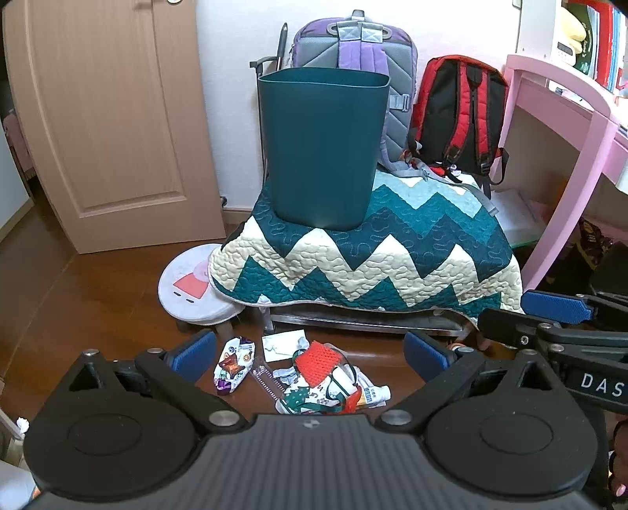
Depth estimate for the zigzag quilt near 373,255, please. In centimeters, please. 55.8 centimeters.
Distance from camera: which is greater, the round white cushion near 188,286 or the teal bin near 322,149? The round white cushion.
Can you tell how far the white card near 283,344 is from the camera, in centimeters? 81.4 centimeters.
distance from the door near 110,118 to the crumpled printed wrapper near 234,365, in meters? 0.883 meters.
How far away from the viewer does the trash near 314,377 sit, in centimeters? 64.3 centimeters.
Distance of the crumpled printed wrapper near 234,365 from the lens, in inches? 29.4 inches.
